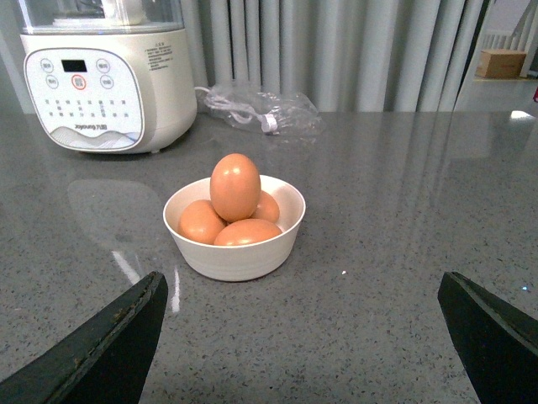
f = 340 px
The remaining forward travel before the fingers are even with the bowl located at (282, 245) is 5.2 in.
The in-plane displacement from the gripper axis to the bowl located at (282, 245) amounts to 0.1 in to the right and 3.3 in down.
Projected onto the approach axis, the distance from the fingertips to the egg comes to 6.2 in.
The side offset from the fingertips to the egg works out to 1.4 in to the left.
